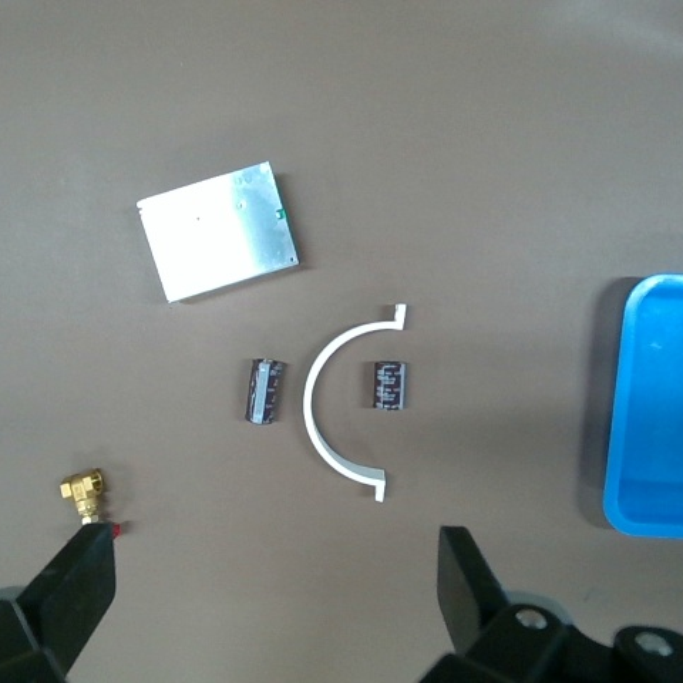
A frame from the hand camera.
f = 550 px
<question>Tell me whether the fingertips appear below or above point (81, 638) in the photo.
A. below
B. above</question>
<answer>B</answer>
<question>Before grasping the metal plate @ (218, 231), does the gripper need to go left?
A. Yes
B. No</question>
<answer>A</answer>
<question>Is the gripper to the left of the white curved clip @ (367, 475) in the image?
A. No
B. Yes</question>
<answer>B</answer>
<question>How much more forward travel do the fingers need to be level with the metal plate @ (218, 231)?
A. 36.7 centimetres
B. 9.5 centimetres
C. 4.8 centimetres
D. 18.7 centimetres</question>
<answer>A</answer>
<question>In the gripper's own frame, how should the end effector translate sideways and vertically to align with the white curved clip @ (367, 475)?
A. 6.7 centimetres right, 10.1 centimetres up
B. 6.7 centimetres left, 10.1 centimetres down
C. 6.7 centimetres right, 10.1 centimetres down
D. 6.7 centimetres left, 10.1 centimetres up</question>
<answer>C</answer>
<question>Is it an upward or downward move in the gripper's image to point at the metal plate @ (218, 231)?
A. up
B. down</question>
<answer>A</answer>
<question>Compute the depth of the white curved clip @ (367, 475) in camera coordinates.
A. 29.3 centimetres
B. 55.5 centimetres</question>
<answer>B</answer>
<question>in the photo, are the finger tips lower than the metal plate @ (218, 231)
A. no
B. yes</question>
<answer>B</answer>
